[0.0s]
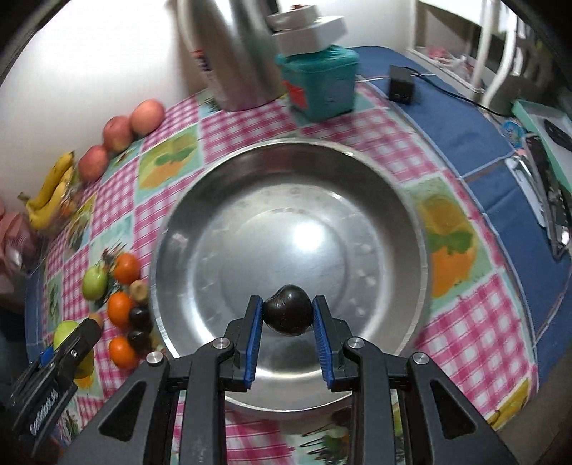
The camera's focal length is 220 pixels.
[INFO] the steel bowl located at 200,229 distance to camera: 21.0 centimeters.
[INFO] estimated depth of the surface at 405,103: 23.2 centimeters.
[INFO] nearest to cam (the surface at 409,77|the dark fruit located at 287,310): The dark fruit located at 287,310.
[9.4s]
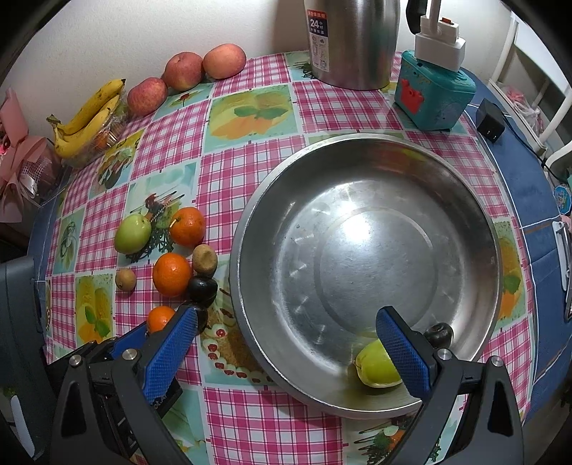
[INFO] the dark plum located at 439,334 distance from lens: 13.1 centimeters.
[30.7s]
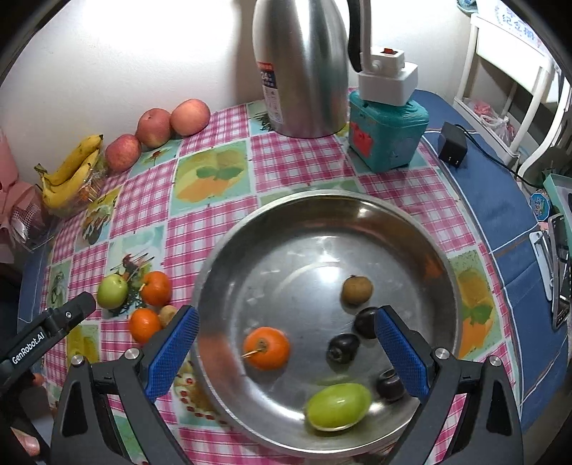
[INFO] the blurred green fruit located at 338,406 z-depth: 12.2 centimeters.
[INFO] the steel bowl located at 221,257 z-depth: 19.2 centimeters.
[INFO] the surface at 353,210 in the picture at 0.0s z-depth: 19.1 centimeters.
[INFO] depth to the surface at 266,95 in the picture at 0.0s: 26.9 centimeters.
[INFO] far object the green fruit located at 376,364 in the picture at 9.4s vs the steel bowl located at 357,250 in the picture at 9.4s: The steel bowl.
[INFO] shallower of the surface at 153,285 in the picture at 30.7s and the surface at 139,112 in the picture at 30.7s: The surface at 153,285 in the picture at 30.7s.
